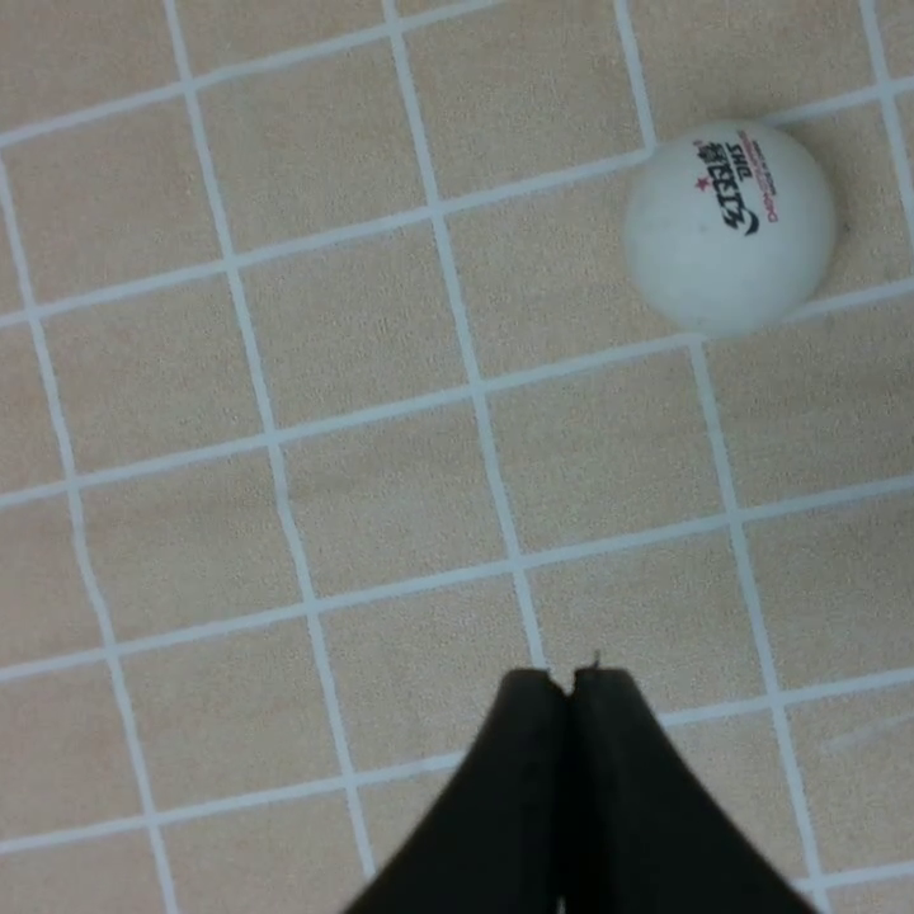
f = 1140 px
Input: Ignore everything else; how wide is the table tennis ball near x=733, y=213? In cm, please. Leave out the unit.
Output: 3.8
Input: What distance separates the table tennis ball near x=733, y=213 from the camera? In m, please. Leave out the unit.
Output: 0.200
